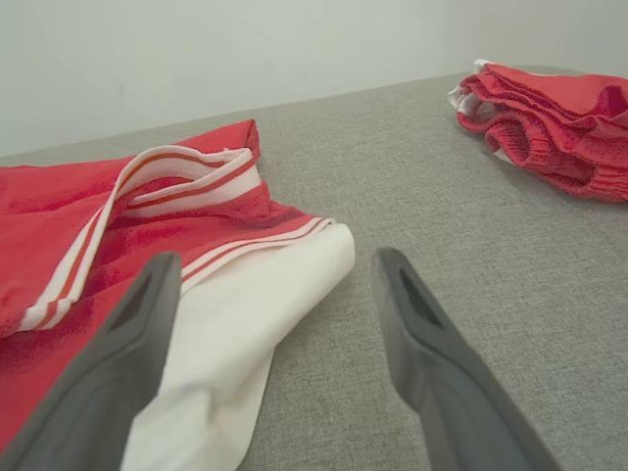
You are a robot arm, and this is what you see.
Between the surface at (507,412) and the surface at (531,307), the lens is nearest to the surface at (507,412).
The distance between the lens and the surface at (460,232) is 0.250m.
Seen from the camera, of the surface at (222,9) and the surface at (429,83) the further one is the surface at (222,9).
